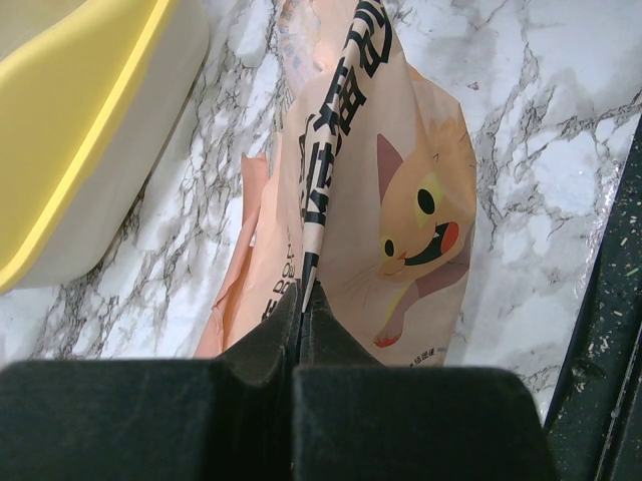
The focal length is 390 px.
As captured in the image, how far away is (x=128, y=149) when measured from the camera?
0.33 meters

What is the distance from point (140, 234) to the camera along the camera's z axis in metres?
0.37

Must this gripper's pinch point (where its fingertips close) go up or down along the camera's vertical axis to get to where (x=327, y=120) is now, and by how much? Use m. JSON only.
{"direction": "up", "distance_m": 0.056}

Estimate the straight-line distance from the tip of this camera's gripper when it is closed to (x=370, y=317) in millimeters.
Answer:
33

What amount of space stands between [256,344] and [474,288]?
8.23 inches

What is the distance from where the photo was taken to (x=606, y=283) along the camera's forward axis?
25.2 cm

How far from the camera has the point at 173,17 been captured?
31.6 centimetres

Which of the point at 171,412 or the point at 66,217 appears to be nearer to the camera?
the point at 171,412

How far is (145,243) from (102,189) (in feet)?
0.20

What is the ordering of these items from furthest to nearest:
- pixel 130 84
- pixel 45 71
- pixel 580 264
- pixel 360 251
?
1. pixel 130 84
2. pixel 45 71
3. pixel 580 264
4. pixel 360 251

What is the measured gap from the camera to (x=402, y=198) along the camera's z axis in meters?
0.15

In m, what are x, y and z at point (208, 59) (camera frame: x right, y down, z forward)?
(-0.116, -0.187, 0.392)

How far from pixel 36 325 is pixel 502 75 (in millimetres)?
479

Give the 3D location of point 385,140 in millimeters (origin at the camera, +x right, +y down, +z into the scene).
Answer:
(23, -38, 144)

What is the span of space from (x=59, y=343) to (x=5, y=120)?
0.21m

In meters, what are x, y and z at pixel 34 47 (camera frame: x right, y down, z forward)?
(-0.195, -0.133, 0.262)

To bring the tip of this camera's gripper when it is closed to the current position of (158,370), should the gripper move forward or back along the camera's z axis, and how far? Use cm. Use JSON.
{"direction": "back", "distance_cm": 11.5}

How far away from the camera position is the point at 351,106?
0.13 meters

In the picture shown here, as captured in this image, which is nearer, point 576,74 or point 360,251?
point 360,251

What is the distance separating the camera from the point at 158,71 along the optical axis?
32.6 cm

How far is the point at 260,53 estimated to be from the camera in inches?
14.62

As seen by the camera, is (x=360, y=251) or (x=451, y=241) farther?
(x=451, y=241)

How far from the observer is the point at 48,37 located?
0.27 meters

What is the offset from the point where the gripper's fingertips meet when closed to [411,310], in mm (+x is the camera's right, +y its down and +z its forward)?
(47, 11, 30)

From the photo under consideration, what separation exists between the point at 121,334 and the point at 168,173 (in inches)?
6.07

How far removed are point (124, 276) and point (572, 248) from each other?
0.36m

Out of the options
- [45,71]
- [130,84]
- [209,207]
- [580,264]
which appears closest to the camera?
[580,264]
